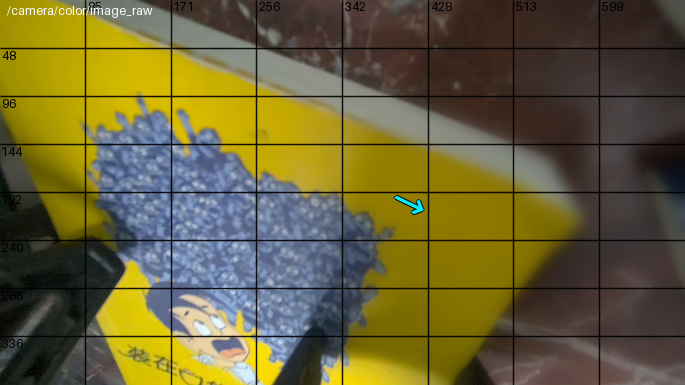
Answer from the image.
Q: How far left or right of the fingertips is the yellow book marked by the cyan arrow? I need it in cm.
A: Right 0.8cm.
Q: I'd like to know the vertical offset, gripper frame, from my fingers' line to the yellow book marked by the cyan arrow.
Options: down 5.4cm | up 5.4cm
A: up 5.4cm
